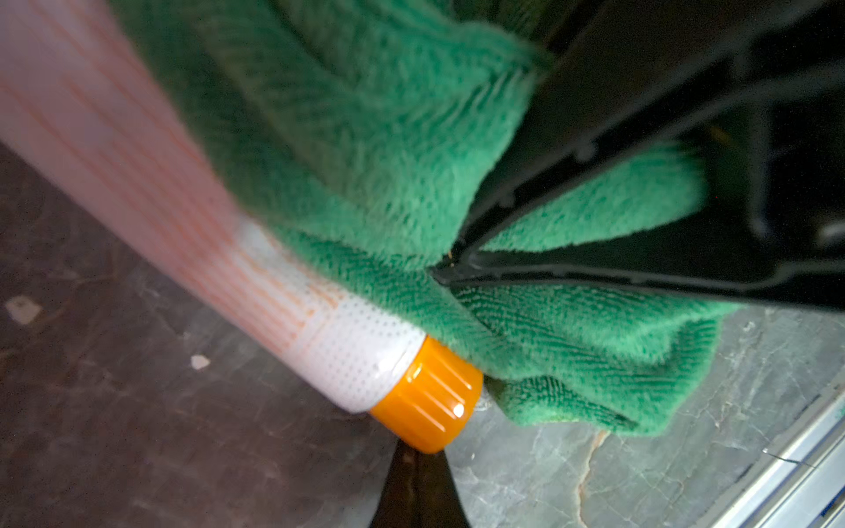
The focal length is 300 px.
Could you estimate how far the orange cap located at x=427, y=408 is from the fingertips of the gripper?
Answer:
It measures 2.9 centimeters.
